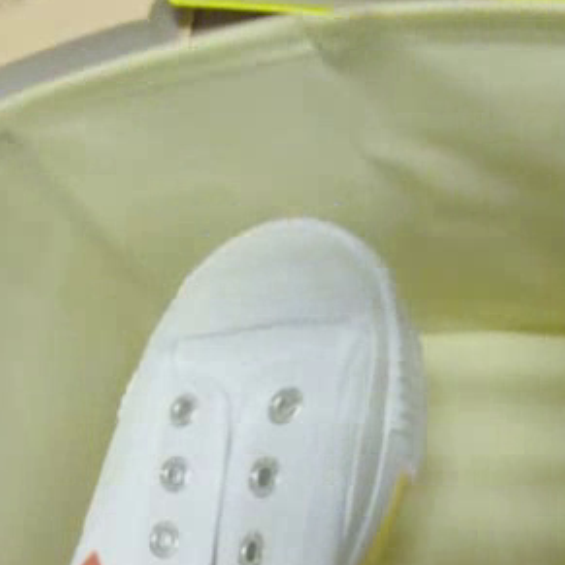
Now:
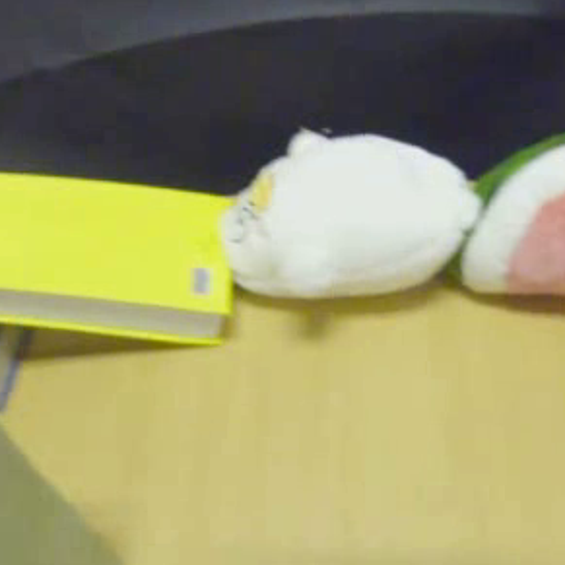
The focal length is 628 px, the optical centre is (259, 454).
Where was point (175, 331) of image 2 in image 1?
out of view
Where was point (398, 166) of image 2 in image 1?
out of view
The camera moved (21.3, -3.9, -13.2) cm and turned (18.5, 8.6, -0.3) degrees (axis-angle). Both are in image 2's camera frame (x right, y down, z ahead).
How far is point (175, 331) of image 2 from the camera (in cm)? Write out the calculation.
In image 1: out of view, so can't triangulate
Depth by eye ≈ 45.1 cm
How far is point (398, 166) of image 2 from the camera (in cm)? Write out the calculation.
In image 1: out of view, so can't triangulate
Depth by eye ≈ 39.1 cm
